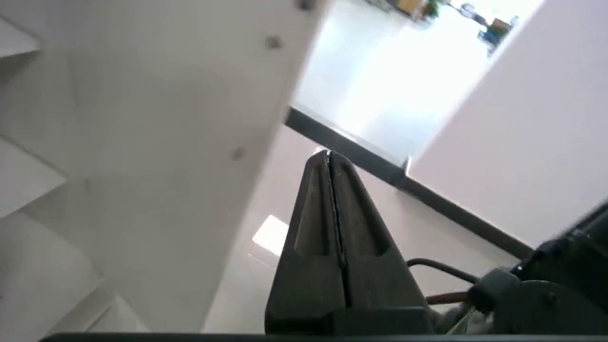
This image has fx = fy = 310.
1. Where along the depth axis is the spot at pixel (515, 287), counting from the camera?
18.8 cm
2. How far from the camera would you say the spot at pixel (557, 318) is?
18.3 cm
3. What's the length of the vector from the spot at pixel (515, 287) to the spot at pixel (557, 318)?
2.7 cm
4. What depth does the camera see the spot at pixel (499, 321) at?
18.1 cm
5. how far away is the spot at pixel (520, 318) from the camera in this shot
18.1 cm
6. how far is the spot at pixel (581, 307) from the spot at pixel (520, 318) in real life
4.0 cm
